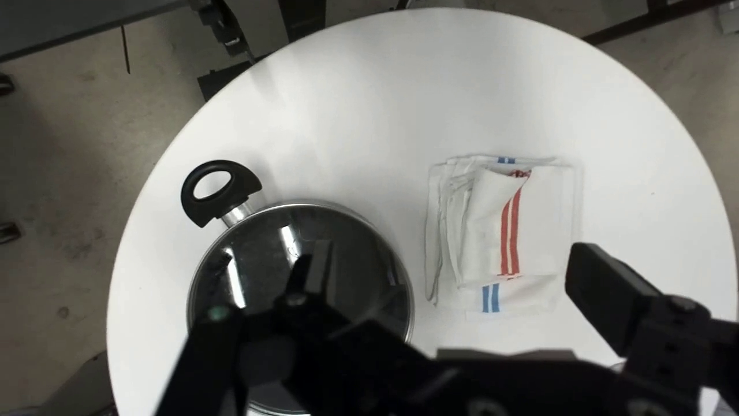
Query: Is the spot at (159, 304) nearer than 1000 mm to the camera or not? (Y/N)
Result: Y.
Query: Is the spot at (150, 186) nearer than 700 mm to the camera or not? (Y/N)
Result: Y.
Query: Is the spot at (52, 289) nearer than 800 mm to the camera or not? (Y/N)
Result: N.
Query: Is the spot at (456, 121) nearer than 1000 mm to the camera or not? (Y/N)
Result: Y.
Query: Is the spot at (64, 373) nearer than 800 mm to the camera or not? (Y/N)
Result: N.
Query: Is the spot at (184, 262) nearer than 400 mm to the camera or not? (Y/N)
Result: N.
